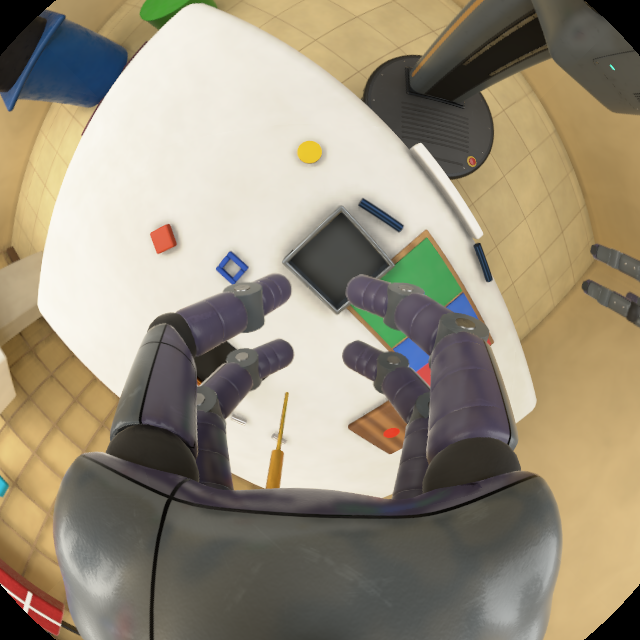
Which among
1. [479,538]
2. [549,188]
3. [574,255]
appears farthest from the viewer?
[574,255]

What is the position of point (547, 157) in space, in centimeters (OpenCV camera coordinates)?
(142.1, -101.5, 85.0)

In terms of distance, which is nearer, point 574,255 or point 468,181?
point 468,181

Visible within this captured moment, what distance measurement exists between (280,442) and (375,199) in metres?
0.381

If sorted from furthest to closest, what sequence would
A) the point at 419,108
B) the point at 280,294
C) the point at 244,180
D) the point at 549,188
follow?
the point at 549,188, the point at 419,108, the point at 244,180, the point at 280,294

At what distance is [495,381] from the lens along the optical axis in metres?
0.055

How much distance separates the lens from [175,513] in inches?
0.93

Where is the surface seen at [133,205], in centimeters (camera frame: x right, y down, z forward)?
(-35.9, -22.1, 35.2)

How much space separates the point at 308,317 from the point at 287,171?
258 mm

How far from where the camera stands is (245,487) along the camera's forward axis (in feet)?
6.539

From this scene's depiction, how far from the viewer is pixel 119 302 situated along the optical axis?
44.5 cm

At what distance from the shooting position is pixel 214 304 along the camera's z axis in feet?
0.324

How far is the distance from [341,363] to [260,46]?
63.1cm

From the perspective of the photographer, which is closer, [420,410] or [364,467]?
[420,410]

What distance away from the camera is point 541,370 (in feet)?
3.838

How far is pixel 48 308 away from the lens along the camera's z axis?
17.75 inches

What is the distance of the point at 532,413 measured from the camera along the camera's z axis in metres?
1.059

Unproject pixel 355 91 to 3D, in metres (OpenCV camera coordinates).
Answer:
(0.168, -1.084, 0.827)

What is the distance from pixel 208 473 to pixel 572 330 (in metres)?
2.051

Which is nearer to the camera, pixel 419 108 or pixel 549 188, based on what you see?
pixel 419 108

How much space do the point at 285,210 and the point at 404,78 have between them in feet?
2.908

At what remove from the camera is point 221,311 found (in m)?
0.099

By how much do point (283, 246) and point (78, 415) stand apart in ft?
7.050
